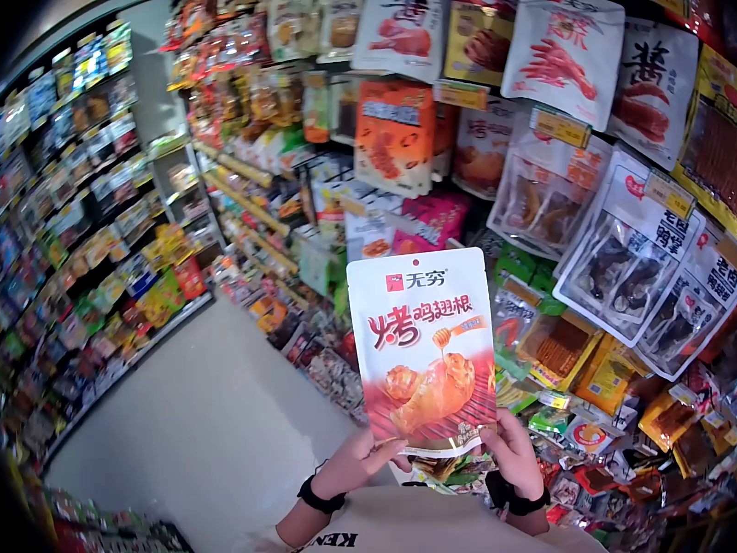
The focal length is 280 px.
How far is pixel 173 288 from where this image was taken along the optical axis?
1683 mm

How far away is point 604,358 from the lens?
1.573 ft

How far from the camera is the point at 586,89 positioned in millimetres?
236

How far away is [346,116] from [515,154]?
449mm

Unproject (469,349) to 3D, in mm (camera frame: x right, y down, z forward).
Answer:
(116, 86, 308)

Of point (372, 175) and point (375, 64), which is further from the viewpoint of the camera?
point (372, 175)

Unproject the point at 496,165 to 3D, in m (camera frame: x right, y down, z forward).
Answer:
(0.288, -0.253, 0.560)

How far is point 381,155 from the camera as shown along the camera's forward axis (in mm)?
579

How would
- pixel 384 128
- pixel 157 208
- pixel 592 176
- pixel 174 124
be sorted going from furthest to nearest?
pixel 157 208 → pixel 174 124 → pixel 384 128 → pixel 592 176

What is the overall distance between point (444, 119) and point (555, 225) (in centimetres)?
34.3

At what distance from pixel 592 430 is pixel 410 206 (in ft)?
2.849

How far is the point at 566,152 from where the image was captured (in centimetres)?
36.0

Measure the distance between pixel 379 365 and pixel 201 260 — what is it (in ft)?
6.617

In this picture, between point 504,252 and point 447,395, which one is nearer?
point 447,395

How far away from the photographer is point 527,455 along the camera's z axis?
24.7cm

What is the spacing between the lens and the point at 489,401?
0.295 metres

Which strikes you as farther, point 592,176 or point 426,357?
point 592,176

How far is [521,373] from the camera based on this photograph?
22.44 inches

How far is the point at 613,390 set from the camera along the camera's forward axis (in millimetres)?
450

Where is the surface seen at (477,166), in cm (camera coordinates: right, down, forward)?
(25.1, -25.7, 58.7)

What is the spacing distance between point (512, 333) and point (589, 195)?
344 millimetres

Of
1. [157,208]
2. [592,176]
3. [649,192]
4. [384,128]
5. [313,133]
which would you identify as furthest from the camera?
[157,208]

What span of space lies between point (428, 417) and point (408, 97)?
21.33 inches
